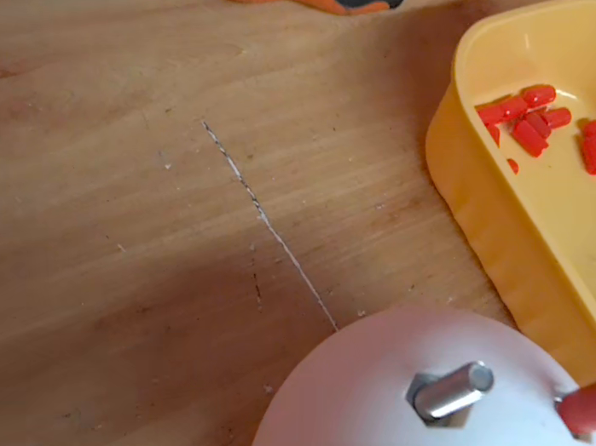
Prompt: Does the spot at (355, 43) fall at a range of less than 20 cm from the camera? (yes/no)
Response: no

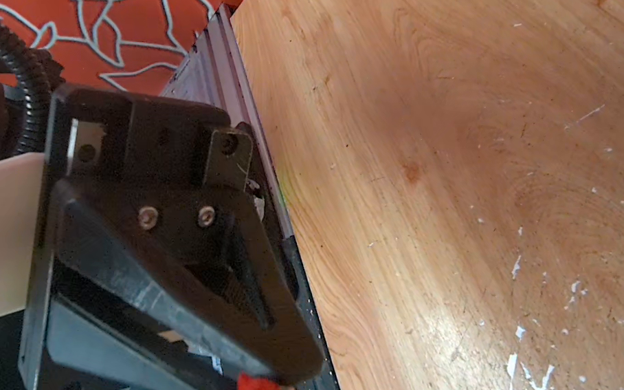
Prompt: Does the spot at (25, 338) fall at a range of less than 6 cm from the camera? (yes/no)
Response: no

